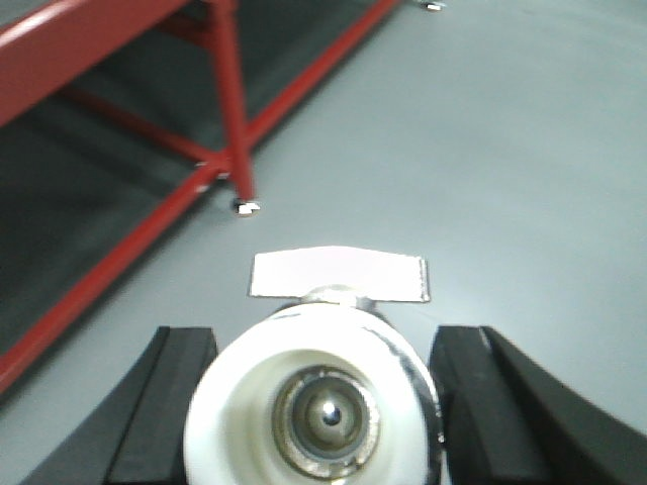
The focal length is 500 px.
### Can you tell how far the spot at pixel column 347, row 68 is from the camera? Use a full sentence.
The camera's distance to the spot at pixel column 347, row 68 comes out to 1.98 m.

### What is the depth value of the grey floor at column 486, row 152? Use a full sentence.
From the lens, the grey floor at column 486, row 152 is about 1.66 m away.

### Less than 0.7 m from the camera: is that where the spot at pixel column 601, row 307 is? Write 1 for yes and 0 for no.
0

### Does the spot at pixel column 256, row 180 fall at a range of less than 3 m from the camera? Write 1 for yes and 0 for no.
1

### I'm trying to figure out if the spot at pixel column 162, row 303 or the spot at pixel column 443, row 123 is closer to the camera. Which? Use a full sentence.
Comparing the spot at pixel column 162, row 303 and the spot at pixel column 443, row 123, the smaller distance from the camera belongs to the spot at pixel column 162, row 303.

